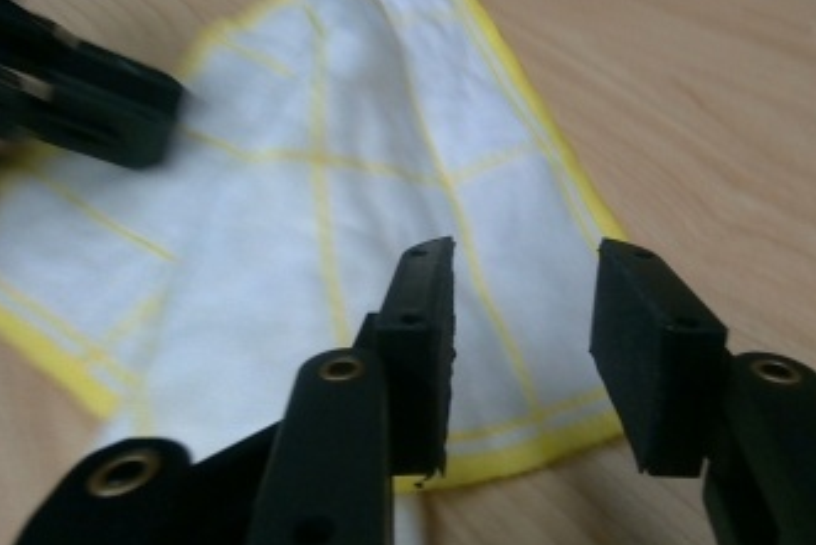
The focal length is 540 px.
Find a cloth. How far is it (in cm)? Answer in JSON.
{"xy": [171, 279], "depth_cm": 17.2}
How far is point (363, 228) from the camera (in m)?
0.17
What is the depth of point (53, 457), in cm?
14.6
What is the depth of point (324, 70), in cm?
21.2
